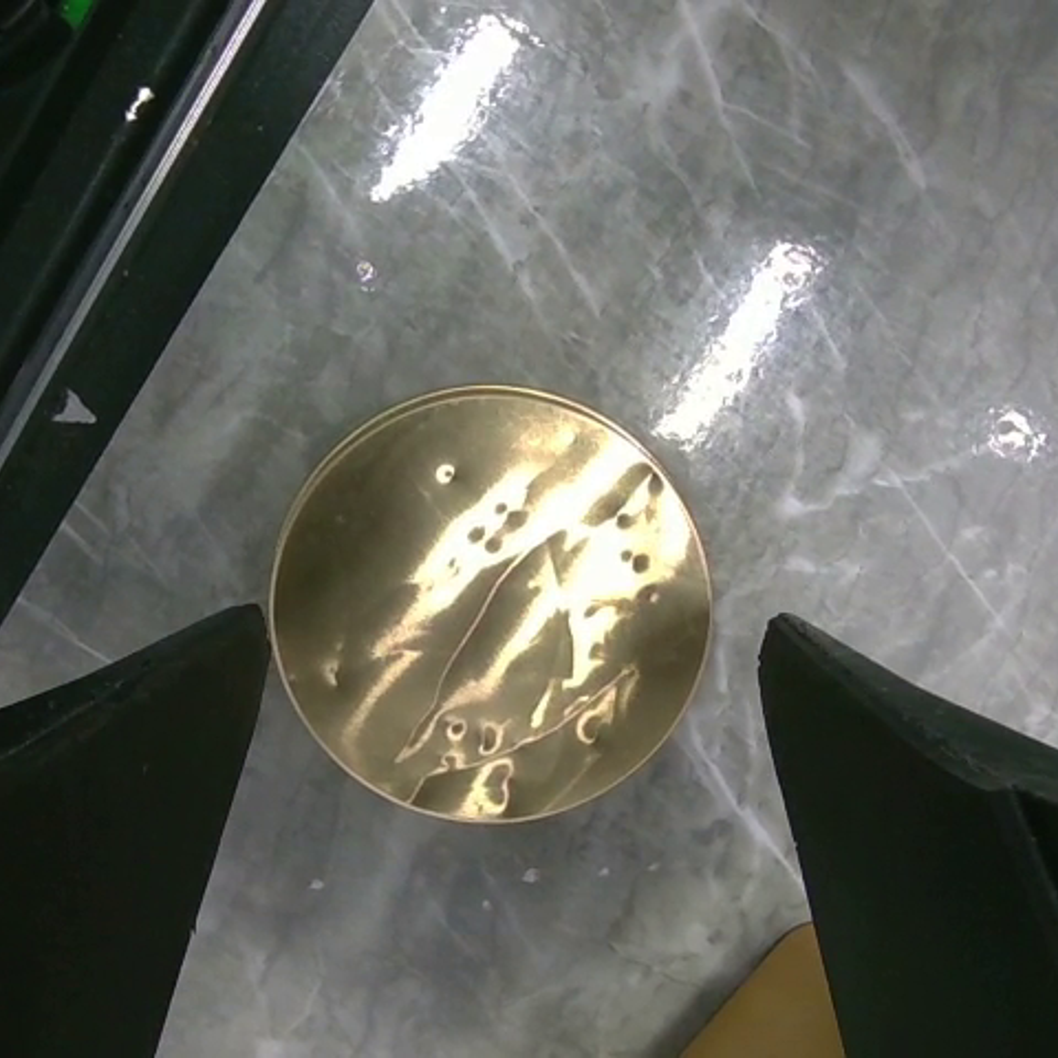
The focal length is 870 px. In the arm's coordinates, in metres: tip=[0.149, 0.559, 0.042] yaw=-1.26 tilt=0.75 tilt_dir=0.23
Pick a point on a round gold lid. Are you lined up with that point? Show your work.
Round gold lid: at (492, 585)
Where the gripper would land if lowered vertically: (504, 614)
Error right in the picture ≈ -0.002 m
Error up in the picture ≈ 0.006 m
Picture right, in the arm's axes = (cos(yaw), sin(yaw)) = (cos(-1.26), sin(-1.26)) = (0.306, -0.952)
Picture up, in the arm's axes = (-sin(yaw), cos(yaw)) = (0.952, 0.306)
Move = error right × picture right + error up × picture up = -0.002 × (0.306, -0.952) + 0.006 × (0.952, 0.306) = (0.005, 0.004) m
New position = tip + move = (0.149, 0.559) + (0.005, 0.004) = (0.154, 0.563) m
Length of the move = √(0.005² + 0.004²) = 0.006 m
Lined up (within 0.02 m)? 0.006 < 0.02, so yes
